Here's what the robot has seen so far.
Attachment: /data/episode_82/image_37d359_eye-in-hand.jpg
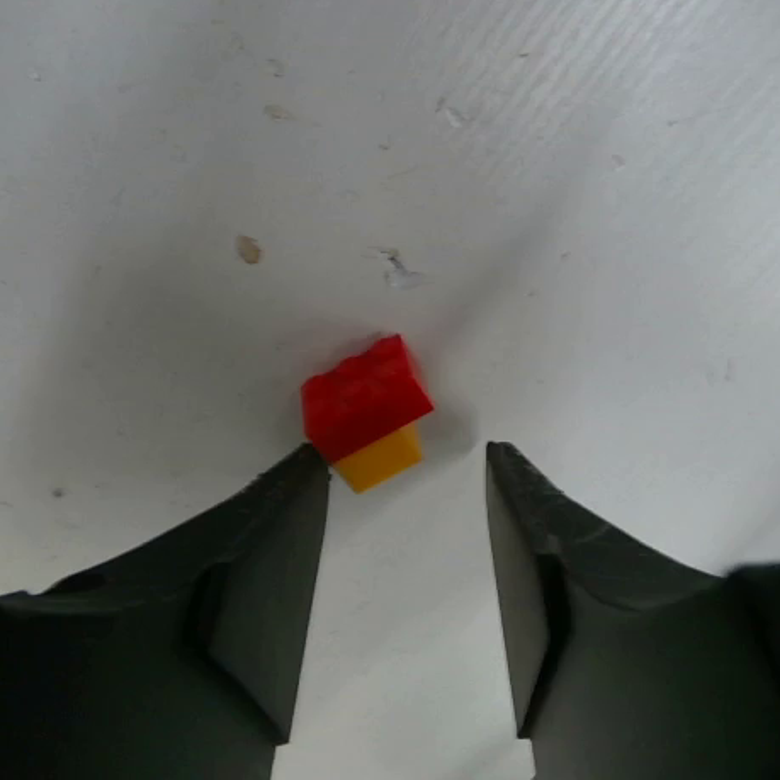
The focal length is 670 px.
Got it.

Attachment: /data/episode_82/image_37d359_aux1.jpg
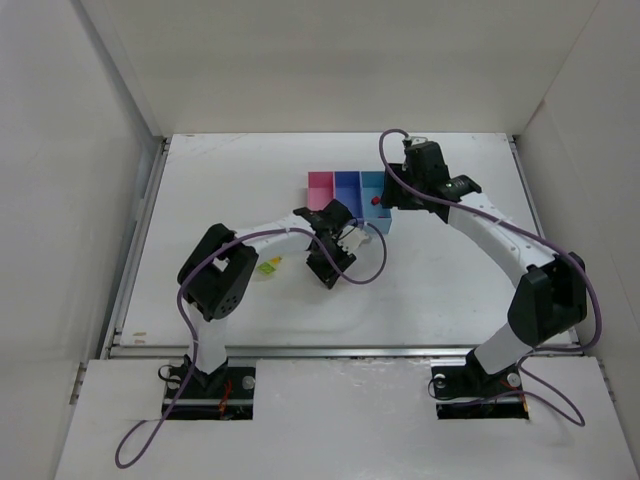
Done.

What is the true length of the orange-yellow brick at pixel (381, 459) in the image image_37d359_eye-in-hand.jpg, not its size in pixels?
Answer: Approximately 1.7cm.
